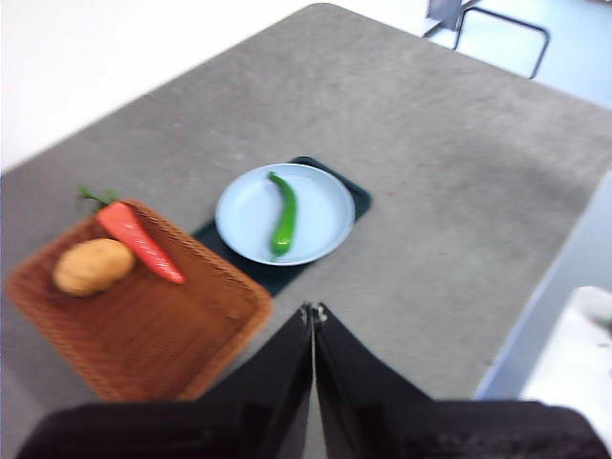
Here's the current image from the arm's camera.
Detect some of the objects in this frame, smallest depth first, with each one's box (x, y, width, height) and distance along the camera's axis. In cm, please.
- brown tray: [7, 201, 265, 200], 53.3 cm
- brown potato: [53, 238, 82, 58], 53.8 cm
- red chili pepper: [97, 202, 88, 82], 57.4 cm
- dark green tray: [192, 156, 180, 139], 59.6 cm
- green chili pepper: [268, 171, 29, 85], 61.6 cm
- light blue plate: [215, 164, 140, 102], 67.4 cm

